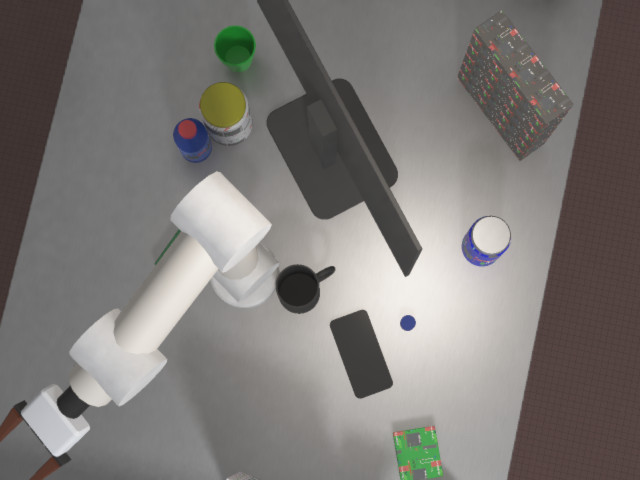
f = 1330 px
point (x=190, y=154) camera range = 7.5 feet.
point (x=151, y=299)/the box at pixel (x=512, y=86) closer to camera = Point (x=151, y=299).
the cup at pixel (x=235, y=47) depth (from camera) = 7.9 feet.
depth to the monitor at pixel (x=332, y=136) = 7.0 feet.
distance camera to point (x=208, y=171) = 7.8 feet.
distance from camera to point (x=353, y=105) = 7.8 feet.
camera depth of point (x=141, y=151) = 7.8 feet.
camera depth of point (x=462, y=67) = 7.6 feet.
